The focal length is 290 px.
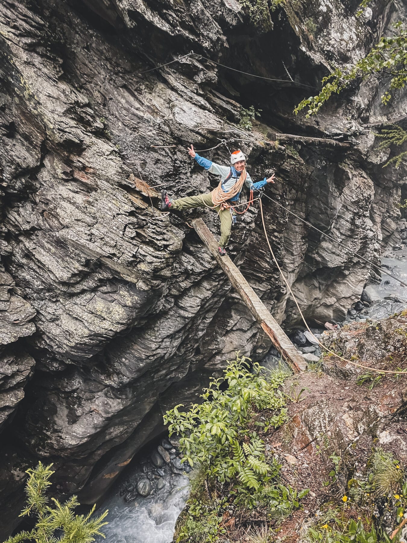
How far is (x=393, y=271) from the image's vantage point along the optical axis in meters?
19.0

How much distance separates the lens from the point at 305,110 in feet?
39.5

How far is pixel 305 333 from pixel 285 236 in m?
6.47

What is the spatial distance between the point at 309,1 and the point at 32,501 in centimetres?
1593

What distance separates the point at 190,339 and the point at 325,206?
9538 mm

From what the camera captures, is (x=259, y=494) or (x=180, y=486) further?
(x=180, y=486)

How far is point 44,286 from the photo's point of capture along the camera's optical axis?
302 inches

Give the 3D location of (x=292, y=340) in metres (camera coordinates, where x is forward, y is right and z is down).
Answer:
(16.28, 5.06, 3.92)

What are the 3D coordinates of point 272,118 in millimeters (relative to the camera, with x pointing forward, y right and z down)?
(11547, 2766, -6181)

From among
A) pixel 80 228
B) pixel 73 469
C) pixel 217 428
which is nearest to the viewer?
pixel 217 428

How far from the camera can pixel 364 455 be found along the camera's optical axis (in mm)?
3945

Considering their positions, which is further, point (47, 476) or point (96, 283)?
point (96, 283)

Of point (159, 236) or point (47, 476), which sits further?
point (159, 236)

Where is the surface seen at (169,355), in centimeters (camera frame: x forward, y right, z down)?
(909, -109, 265)

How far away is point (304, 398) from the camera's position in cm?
533

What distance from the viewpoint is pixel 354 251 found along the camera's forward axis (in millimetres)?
15250

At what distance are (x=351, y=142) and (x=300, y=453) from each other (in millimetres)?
12976

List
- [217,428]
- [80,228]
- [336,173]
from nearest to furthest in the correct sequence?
1. [217,428]
2. [80,228]
3. [336,173]

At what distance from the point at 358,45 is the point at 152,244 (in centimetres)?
1248

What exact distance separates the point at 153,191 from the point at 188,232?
1.54 meters

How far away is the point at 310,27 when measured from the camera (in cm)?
1049

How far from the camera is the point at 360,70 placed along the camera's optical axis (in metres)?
5.43

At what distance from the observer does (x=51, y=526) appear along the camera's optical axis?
4086mm
